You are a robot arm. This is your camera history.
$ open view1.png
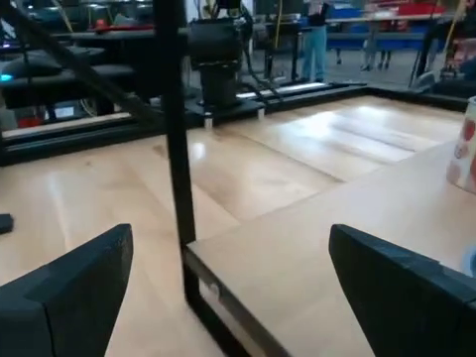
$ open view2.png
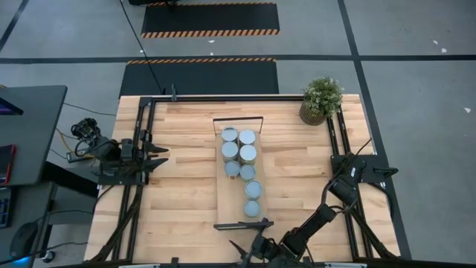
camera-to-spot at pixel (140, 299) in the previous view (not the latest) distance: 193 mm
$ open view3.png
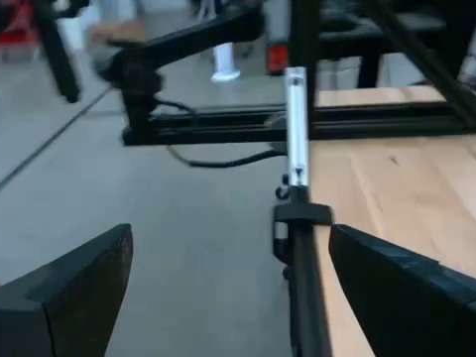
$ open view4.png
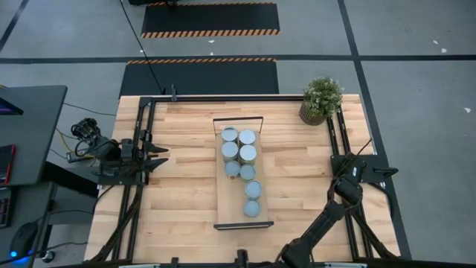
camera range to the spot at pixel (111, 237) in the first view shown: 89 mm
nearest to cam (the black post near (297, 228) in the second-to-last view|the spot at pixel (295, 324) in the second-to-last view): the spot at pixel (295, 324) in the second-to-last view
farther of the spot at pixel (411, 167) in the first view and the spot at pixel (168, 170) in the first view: the spot at pixel (168, 170) in the first view
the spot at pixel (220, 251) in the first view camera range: 169 mm
